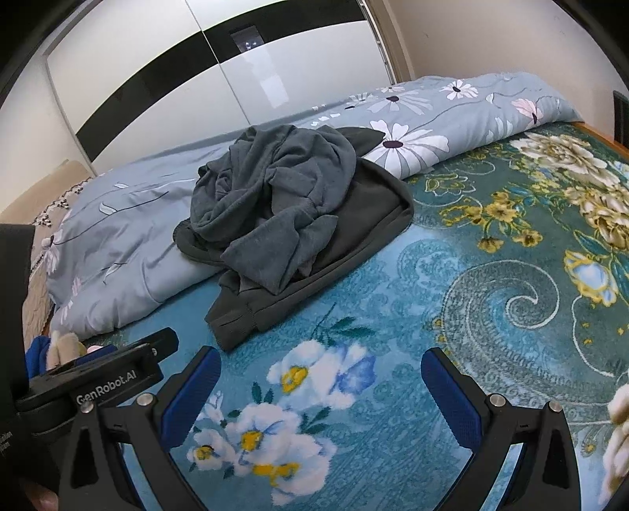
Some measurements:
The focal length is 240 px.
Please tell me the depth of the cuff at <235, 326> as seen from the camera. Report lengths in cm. 25.8
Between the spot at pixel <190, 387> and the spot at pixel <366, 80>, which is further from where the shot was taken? spot at pixel <366, 80>
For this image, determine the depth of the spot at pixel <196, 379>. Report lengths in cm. 8.1
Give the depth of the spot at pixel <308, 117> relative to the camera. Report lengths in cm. 83.0
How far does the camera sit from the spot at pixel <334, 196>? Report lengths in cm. 28.9
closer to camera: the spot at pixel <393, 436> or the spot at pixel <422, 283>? spot at pixel <393, 436>
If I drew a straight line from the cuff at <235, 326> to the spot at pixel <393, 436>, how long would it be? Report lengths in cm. 19.7
